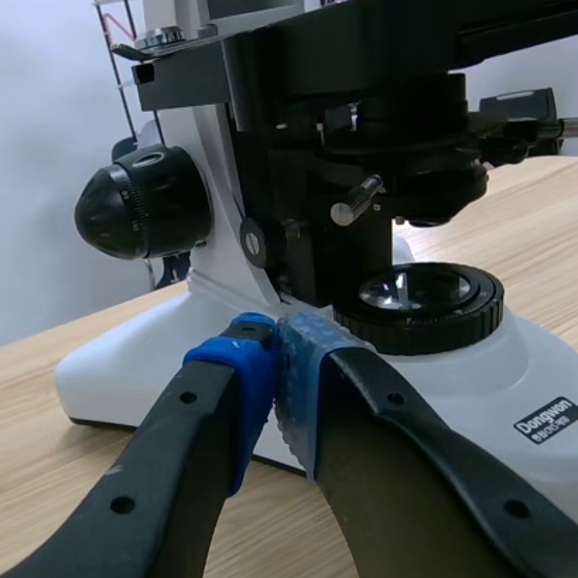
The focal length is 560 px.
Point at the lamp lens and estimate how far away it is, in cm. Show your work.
Pixel: (420, 293)
Endpoints: (361, 289), (471, 289)
Size in the image = 471 - 361 = 110 px
True size ~ 4.1 cm
Depth = focal length * true size / size in the image = 560 * 4.1 / 110 = 20.9 cm
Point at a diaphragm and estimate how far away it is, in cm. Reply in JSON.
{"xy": [393, 157], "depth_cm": 16.5}
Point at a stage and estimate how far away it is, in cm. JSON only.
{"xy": [506, 27], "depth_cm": 12.0}
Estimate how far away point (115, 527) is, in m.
0.067
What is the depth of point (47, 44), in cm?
128.6
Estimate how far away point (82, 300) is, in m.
1.438
